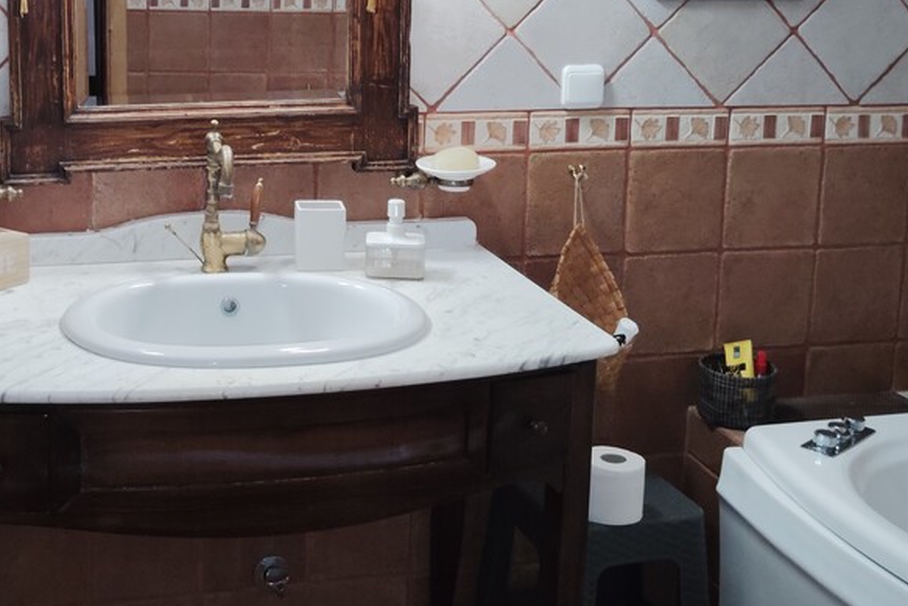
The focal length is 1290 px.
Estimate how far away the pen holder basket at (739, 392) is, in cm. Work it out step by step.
Edge pixels: (696, 390), (774, 390)
Physical size ~ 15.1 cm
Apparent size = 774 - 696 = 78 px
Depth = focal length * physical size / apparent size = 1290 * 15.1 / 78 = 249.7 cm
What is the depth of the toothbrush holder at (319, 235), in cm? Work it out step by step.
Edge pixels: (319, 199), (319, 271)
Physical size ~ 12.3 cm
Apparent size = 271 - 199 = 72 px
Depth = focal length * physical size / apparent size = 1290 * 12.3 / 72 = 220.4 cm
